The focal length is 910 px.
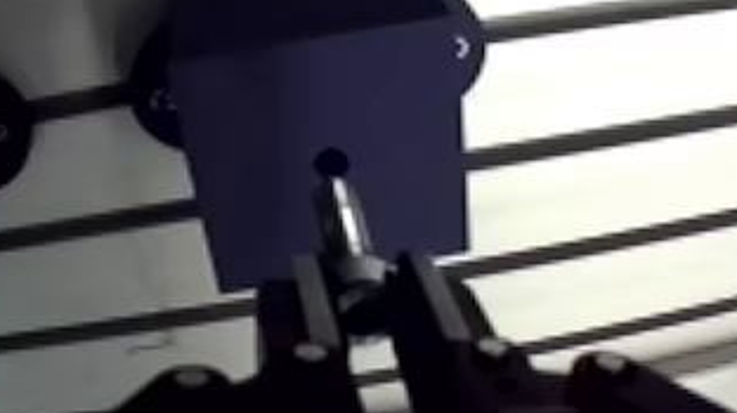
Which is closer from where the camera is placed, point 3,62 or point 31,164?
point 3,62

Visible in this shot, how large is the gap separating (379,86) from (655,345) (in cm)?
23.6

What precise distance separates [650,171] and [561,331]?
83 millimetres

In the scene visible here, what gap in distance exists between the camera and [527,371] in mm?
137

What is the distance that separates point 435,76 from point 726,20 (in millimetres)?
149

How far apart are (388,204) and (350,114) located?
3.0 cm

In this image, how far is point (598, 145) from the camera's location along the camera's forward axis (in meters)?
0.341

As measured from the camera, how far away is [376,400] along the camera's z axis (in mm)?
394

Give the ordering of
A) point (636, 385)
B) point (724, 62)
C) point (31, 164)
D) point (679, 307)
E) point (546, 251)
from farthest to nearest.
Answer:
1. point (679, 307)
2. point (546, 251)
3. point (724, 62)
4. point (31, 164)
5. point (636, 385)

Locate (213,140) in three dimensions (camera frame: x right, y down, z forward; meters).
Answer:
(-0.040, -0.017, 0.233)

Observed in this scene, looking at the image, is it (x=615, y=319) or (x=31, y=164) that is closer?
(x=31, y=164)

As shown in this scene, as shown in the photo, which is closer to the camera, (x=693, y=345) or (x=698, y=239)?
(x=698, y=239)

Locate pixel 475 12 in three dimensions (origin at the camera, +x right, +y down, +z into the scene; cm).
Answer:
(3.7, -6.4, 29.6)

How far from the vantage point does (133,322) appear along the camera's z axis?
355 millimetres

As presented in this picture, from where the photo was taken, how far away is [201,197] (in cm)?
24.2

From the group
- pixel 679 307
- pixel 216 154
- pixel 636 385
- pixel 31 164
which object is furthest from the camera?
pixel 679 307

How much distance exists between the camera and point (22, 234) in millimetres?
326

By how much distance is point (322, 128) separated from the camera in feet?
0.775

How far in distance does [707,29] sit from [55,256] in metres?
0.260

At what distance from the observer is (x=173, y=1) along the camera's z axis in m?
0.259

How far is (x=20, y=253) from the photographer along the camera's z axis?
325mm

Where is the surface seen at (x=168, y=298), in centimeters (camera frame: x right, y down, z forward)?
(-7.7, 3.6, 34.6)

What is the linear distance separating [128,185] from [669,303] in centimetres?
23.9
